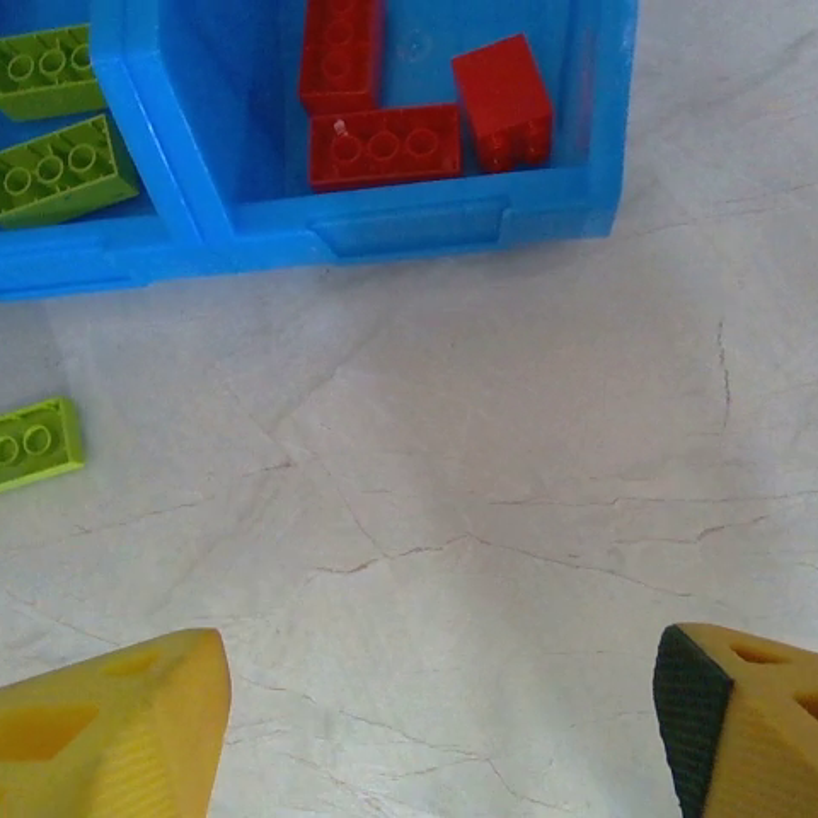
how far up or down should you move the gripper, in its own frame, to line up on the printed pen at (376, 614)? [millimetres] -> I don't see the printed pen anywhere in the frame.
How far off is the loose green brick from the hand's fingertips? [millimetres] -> 281 millimetres
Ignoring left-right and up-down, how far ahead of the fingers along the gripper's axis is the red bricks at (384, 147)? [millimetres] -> 237 millimetres
